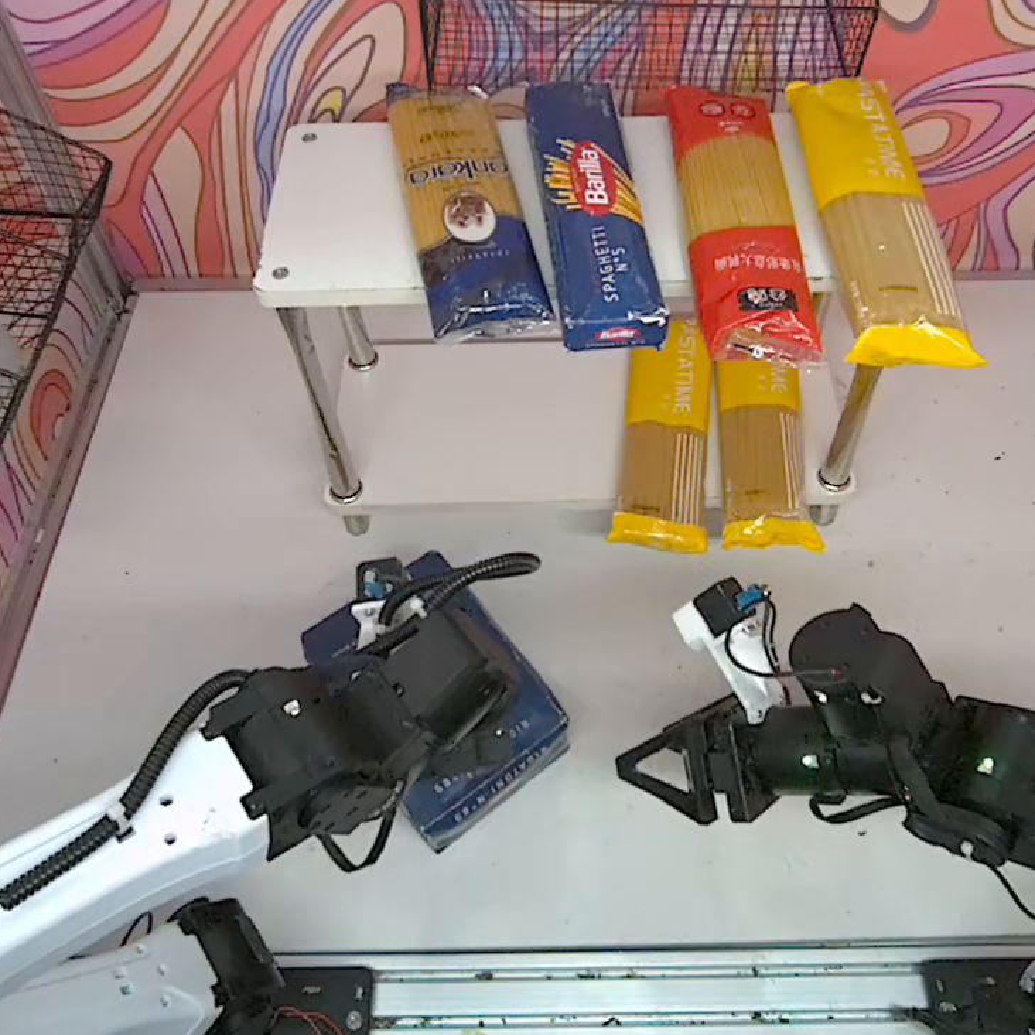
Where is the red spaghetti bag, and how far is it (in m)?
(744, 218), 0.756 m
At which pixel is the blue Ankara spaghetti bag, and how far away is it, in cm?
(481, 265), 72.7 cm
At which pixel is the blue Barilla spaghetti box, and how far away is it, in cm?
(608, 283), 69.7 cm
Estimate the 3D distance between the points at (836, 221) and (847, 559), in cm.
38.1
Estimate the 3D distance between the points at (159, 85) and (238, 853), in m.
0.82
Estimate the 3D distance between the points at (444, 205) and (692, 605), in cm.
33.9
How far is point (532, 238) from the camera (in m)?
0.77
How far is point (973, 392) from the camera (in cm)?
113.9
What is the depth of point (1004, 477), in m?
1.07
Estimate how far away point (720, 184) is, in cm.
78.1
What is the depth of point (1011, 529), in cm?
103.8
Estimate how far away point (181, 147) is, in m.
1.13
